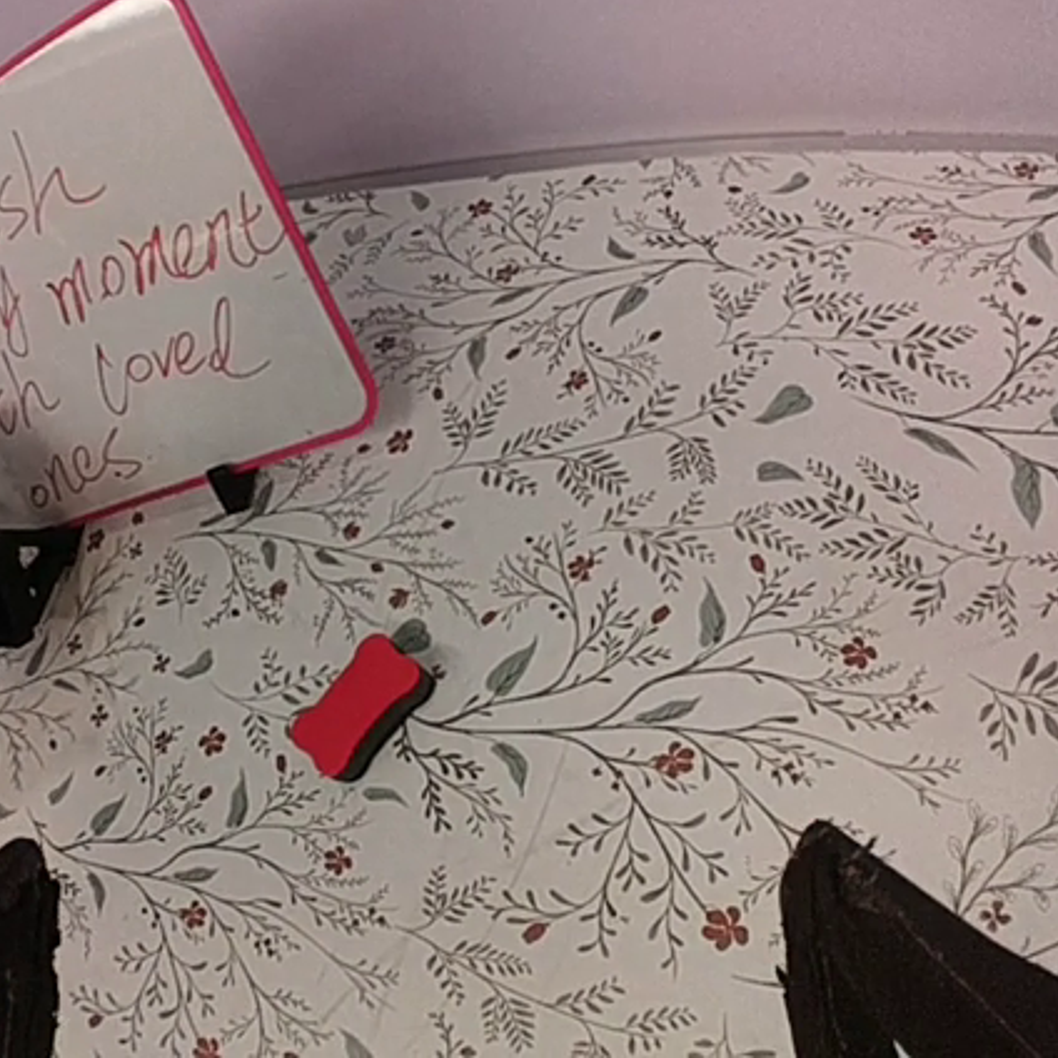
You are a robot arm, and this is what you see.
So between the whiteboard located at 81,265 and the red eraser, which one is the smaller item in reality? The red eraser
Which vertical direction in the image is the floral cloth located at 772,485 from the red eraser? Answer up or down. Up
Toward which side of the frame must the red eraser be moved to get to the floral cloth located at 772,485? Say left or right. Right
